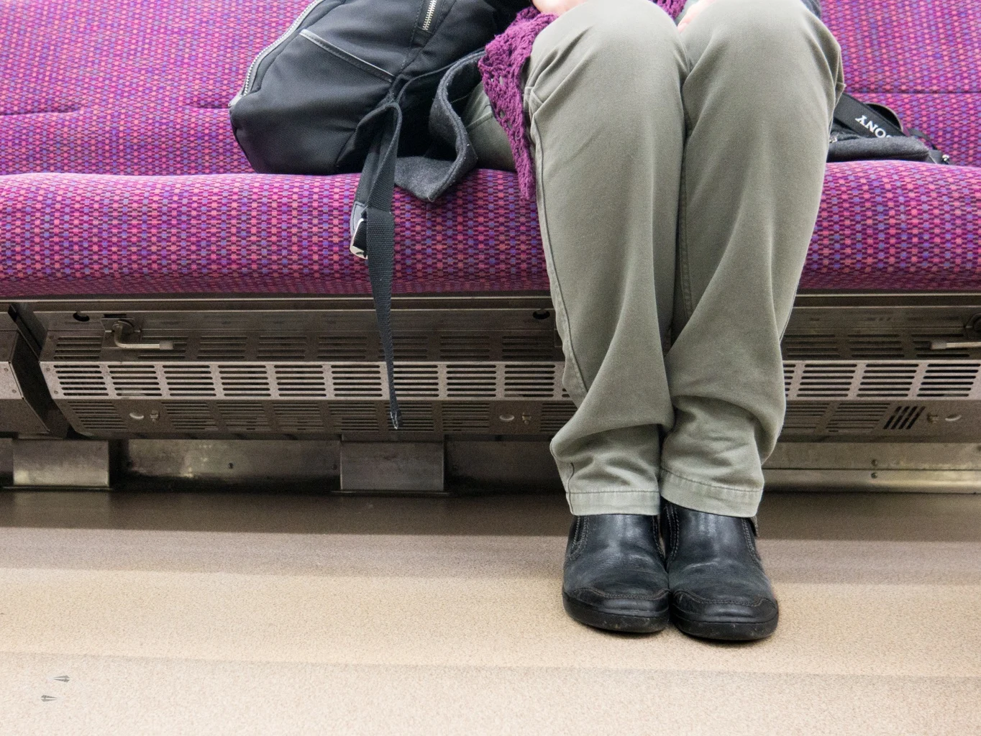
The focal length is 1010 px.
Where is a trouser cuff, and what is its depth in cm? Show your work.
Location: (709, 496)
Endpoints: (660, 486), (759, 506)
Size in the image = √((759 - 660)² + (506 - 486)²) = 101 px
True size ≈ 8.5 cm
Depth = focal length × true size / size in the image = 1010 × 8.5 / 101 = 85.0 cm
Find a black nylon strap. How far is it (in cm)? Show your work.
Location: (380, 234)
Endpoints: (384, 108), (395, 428)
Size in the image = √((395 - 384)² + (428 - 108)²) = 320 px
True size ≈ 31.8 cm
Depth = focal length × true size / size in the image = 1010 × 31.8 / 320 = 100.4 cm
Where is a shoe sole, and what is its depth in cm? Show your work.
Location: (726, 629)
Endpoints: (674, 624), (775, 630)
Size in the image = √((775 - 674)² + (630 - 624)²) = 101 px
True size ≈ 8.1 cm
Depth = focal length × true size / size in the image = 1010 × 8.1 / 101 = 81.0 cm
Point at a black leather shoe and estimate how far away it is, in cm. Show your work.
Location: (716, 576)
Endpoints: (662, 499), (751, 640)
Size in the image = √((751 - 662)² + (640 - 499)²) = 167 px
True size ≈ 13.7 cm
Depth = focal length × true size / size in the image = 1010 × 13.7 / 167 = 82.9 cm
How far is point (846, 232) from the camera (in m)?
1.00
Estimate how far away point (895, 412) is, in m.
1.23
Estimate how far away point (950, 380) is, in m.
1.18
